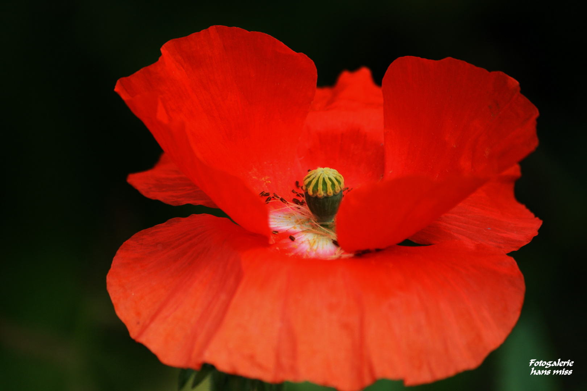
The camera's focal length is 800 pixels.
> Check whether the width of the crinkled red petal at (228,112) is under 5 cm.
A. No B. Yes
B. Yes
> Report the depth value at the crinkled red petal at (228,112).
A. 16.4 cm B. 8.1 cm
A. 16.4 cm
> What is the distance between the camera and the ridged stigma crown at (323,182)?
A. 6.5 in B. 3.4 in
A. 6.5 in
